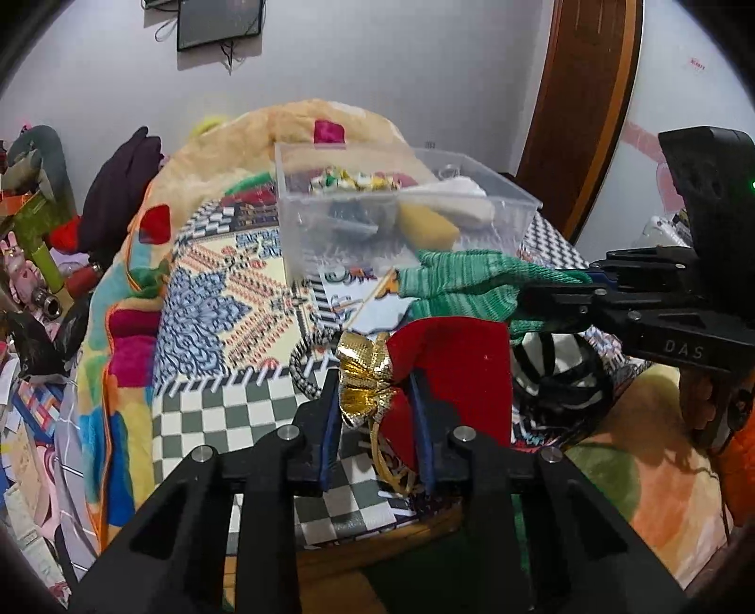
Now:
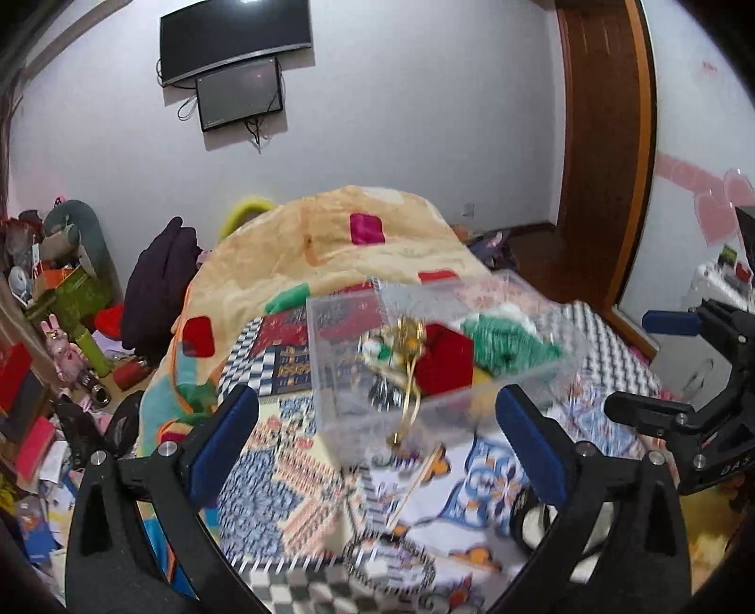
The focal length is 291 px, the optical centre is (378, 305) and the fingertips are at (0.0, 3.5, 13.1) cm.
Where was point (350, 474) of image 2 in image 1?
[302, 287]
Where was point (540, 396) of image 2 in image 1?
[488, 241]
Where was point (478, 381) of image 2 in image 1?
[428, 215]
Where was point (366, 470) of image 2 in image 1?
[319, 283]
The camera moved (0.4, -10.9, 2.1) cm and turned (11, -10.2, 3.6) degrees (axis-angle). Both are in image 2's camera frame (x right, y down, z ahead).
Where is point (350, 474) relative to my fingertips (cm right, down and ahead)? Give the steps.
In image 1: (302, 287)
Lens distortion: too large to triangulate
Depth by eye: about 21.2 cm
Right of the camera: about -2.3 cm
Down from the camera: about 14.1 cm
From the fingertips = (right, down, depth) - fingertips = (-2.3, 14.1, 21.2) - (0.0, 3.5, 13.1) = (-2.3, 10.6, 8.1) cm
If I closed now, would that point be between the fingertips? no
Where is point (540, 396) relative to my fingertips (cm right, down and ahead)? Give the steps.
In image 1: (488, 241)
Lens distortion: too large to triangulate
Depth by eye: about 23.6 cm
Right of the camera: about 15.5 cm
Down from the camera: about 8.8 cm
From the fingertips = (right, down, depth) - fingertips = (15.5, 8.8, 23.6) - (0.0, 3.5, 13.1) = (15.5, 5.3, 10.5) cm
If I closed now, would that point be between the fingertips? no
